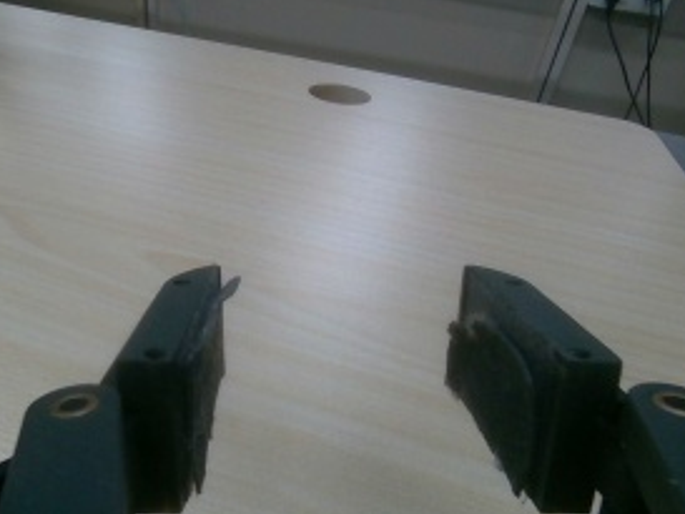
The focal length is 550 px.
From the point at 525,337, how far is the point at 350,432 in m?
0.099

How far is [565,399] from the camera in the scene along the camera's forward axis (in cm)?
7.4

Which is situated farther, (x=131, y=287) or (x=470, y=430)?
(x=131, y=287)

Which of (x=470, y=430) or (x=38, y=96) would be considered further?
(x=38, y=96)

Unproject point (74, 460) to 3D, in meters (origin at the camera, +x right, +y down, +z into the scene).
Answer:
(-0.029, 0.022, 0.055)

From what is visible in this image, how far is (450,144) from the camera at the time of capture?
38.0 cm

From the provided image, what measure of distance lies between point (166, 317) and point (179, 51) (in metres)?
0.452

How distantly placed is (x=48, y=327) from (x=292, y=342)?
8.6 cm

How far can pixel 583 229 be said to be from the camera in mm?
303

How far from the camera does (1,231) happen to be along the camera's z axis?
0.222 meters

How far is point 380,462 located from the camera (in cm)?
16.2

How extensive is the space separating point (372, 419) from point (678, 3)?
5.126ft

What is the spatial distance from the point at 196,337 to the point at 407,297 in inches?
6.27

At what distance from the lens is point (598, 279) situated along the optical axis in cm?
26.4

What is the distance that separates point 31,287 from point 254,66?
326 mm

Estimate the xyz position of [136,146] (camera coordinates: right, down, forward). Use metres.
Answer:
(-0.119, -0.064, 0.306)

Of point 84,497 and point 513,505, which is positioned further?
point 513,505

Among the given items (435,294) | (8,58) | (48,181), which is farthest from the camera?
(8,58)

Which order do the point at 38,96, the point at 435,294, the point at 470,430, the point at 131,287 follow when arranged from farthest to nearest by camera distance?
the point at 38,96, the point at 435,294, the point at 131,287, the point at 470,430

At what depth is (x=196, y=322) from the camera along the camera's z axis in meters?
0.080

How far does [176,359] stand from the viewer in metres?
0.070

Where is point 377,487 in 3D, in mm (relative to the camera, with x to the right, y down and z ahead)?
(10, 66, 154)

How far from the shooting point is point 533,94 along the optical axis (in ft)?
5.068
